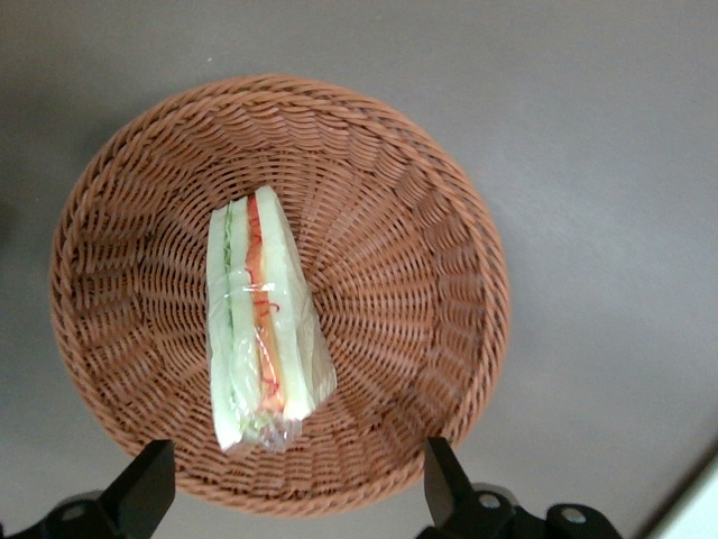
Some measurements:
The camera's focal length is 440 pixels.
[request] What depth does the camera see pixel (518, 373) at?
[reply] roughly 339mm
[request] Tell me how far into the scene pixel (86, 201) sits, measured from the camera.
[reply] roughly 257mm
[request] what is distance of pixel (182, 69) to the camera
[reply] roughly 291mm
[request] Pixel (200, 246) and pixel (180, 509): which is further from the camera?
[reply] pixel (180, 509)
[request] Pixel (180, 509) to pixel (518, 373), how far?
[reply] roughly 307mm
[request] Let me know the depth of pixel (655, 405).
[reply] roughly 345mm
[request] Quick sanity check: pixel (45, 331) more than 500mm out from the camera? Return a boolean.
[reply] false
